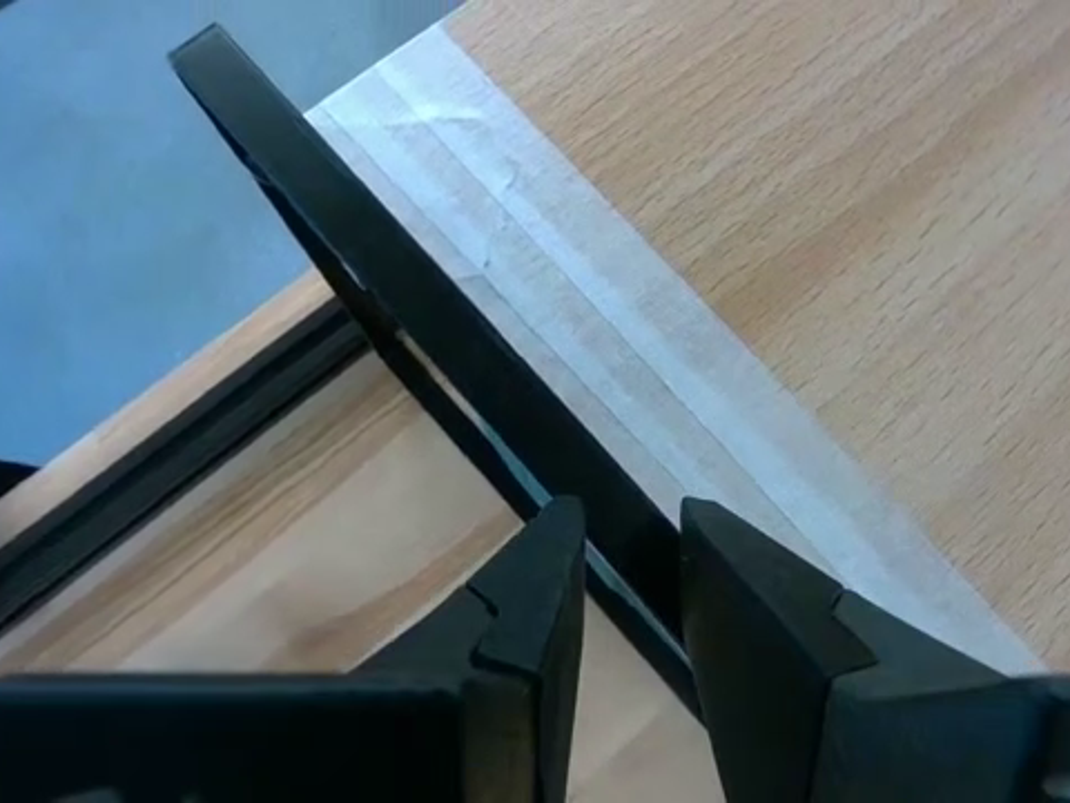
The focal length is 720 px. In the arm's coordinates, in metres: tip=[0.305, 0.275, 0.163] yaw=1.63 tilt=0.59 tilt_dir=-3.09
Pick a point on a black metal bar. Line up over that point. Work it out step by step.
Black metal bar: at (391, 286)
Going straight down, the gripper lands at: (645, 533)
Offset right in the image ≈ -0.041 m
Offset up in the image ≈ 0.039 m
Image right, in the arm's axes = (cos(yaw), sin(yaw)) = (cos(1.63), sin(1.63)) = (-0.059, 0.998)
Image up, in the arm's axes = (-sin(yaw), cos(yaw)) = (-0.998, -0.059)
Move = offset right · image right + offset up · image up = -0.041 · (-0.059, 0.998) + 0.039 · (-0.998, -0.059) = (-0.037, -0.043) m
New position = tip + move = (0.305, 0.275) + (-0.037, -0.043) = (0.268, 0.232) m
Distance to move = √((-0.037)² + (-0.043)²) = 0.057 m
Already lined up (within 0.02 m)? 0.057 ≥ 0.02, so no
